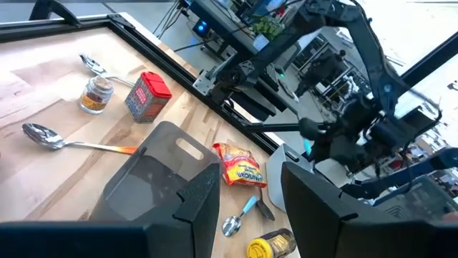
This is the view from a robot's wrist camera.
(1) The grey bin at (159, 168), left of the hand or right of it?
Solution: left
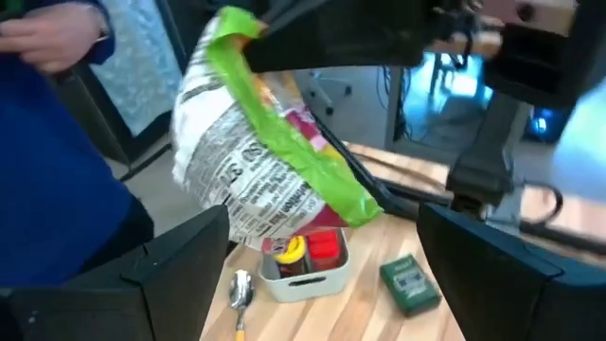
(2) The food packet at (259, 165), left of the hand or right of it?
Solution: left
